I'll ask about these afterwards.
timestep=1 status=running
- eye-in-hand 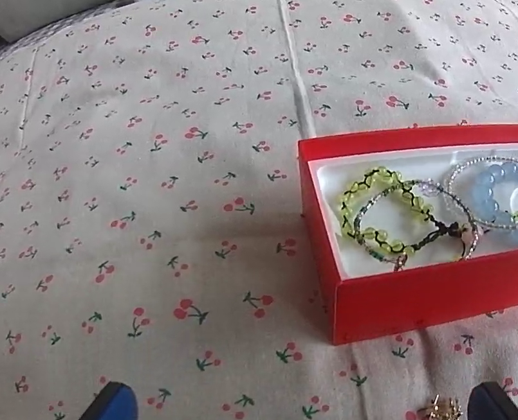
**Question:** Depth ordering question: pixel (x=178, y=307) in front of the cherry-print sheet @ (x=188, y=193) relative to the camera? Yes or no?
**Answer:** Yes

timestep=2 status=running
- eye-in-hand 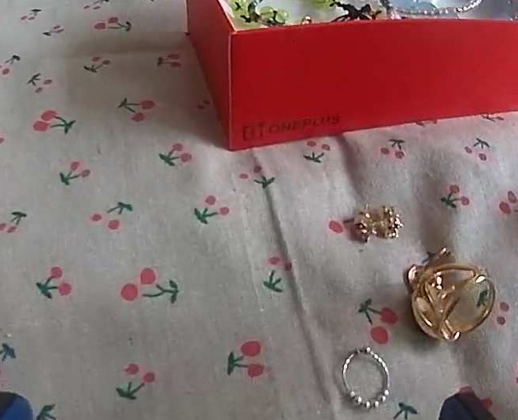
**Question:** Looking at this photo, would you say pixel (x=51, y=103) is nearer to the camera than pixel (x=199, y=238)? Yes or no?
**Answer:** No

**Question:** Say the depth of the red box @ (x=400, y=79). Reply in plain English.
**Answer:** Its depth is about 18.6 centimetres.

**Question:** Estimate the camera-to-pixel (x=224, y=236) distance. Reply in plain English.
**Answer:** The camera is 16.8 centimetres from pixel (x=224, y=236).

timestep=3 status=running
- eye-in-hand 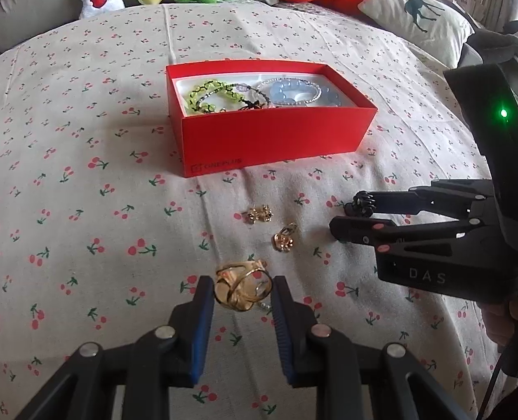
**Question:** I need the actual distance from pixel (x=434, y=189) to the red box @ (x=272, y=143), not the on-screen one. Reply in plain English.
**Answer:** ~13.5 centimetres

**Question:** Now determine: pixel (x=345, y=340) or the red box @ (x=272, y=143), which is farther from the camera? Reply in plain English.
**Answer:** The farther one is the red box @ (x=272, y=143).

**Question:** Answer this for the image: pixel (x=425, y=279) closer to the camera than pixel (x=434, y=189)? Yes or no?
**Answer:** Yes

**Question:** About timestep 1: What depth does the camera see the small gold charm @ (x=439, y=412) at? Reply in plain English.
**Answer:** It's roughly 15.2 centimetres from the lens.

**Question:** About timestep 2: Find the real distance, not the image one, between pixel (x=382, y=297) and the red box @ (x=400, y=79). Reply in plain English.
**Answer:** Straight line: 8.8 centimetres.

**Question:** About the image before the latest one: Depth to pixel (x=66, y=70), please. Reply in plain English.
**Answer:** Approximately 20.9 centimetres.

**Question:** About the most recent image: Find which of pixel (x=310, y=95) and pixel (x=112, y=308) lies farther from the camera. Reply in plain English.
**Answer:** Pixel (x=310, y=95) is the farther one.

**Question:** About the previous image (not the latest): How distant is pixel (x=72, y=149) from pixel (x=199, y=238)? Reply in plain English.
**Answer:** Best guess: 6.6 centimetres.

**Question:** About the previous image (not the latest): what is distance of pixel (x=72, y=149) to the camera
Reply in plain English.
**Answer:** Around 18.3 centimetres.

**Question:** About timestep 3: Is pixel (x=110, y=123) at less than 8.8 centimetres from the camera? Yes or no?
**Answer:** No

